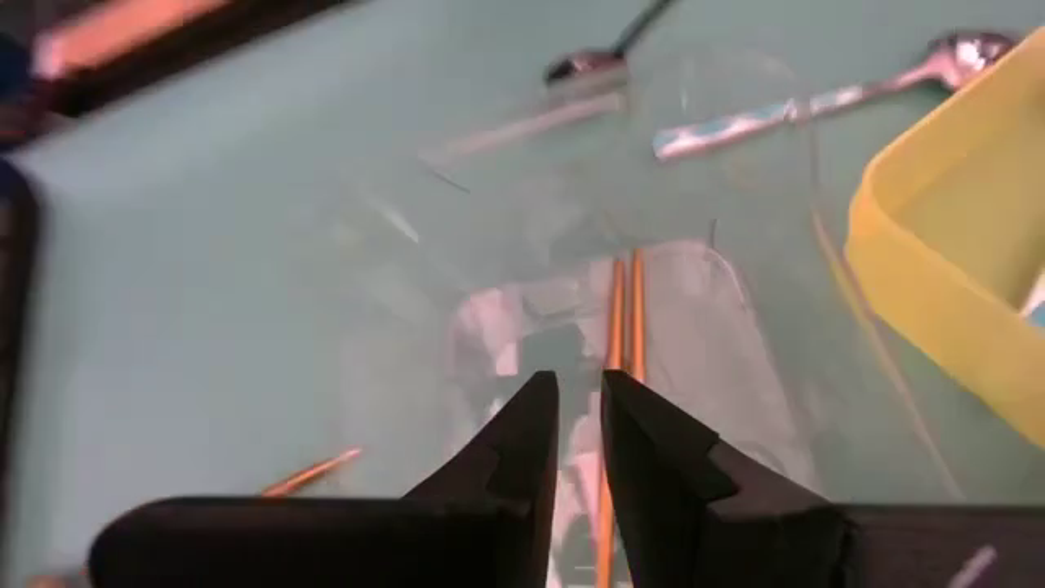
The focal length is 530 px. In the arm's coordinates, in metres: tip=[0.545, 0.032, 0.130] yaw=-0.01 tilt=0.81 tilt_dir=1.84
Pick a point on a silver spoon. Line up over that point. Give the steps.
Silver spoon: pixel (967, 51)
Where the gripper would land: (639, 466)
Gap right in the image ≈ 0.169 m
Gap up in the image ≈ 0.180 m
Image right, in the arm's axes = (cos(yaw), sin(yaw)) = (cos(-0.01), sin(-0.01)) = (1.000, -0.010)
Image up, in the arm's axes = (-sin(yaw), cos(yaw)) = (0.010, 1.000)
Move = gap right × image right + gap up × image up = 0.169 × (1.000, -0.010) + 0.180 × (0.010, 1.000) = (0.171, 0.178) m
New position = tip + move = (0.545, 0.032) + (0.171, 0.178) = (0.716, 0.210) m
Length of the move = √(0.171² + 0.178²) = 0.247 m
Lined up to begin with (within 0.02 m)? 0.247 ≥ 0.02, so no
